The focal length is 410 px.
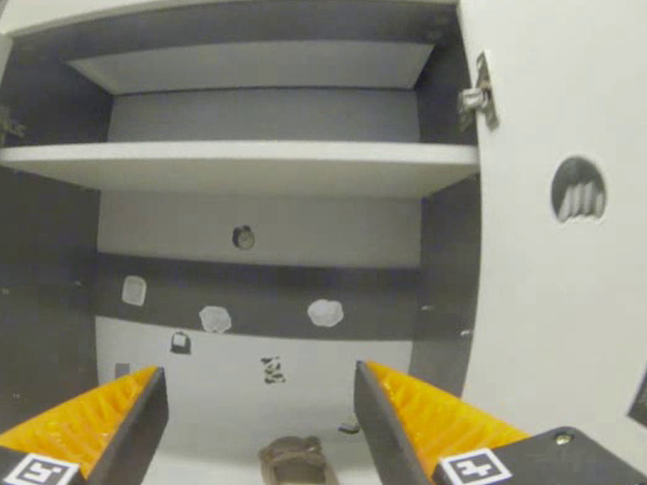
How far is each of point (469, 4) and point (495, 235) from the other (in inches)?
8.55

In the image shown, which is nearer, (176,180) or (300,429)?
(176,180)

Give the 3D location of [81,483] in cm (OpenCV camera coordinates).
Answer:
(-5.2, 6.7, 6.5)

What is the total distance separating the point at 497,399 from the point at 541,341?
0.069 m

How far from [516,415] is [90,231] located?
59.7 cm

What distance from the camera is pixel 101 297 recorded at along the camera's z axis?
1.820ft

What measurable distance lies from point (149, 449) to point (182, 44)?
0.423 metres

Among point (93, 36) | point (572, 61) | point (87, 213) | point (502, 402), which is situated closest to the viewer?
point (572, 61)

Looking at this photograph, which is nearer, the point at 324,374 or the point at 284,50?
the point at 284,50

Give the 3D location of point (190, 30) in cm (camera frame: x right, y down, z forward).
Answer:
(-12.8, -24.3, 33.5)

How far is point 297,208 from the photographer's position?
0.563m

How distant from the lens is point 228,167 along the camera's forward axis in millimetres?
353

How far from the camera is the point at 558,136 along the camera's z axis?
18.6cm

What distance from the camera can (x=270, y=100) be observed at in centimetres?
55.2

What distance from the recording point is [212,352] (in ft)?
1.824

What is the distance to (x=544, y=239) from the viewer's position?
0.208 metres

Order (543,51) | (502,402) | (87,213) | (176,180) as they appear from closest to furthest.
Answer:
(543,51) → (502,402) → (176,180) → (87,213)

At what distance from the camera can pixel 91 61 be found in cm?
40.9

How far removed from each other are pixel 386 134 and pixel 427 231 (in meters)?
0.168

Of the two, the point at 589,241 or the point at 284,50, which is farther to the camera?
the point at 284,50

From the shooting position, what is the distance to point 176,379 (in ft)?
1.820

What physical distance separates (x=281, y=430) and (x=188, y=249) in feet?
1.145

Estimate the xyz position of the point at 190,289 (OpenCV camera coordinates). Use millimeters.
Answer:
(-190, 80, 557)
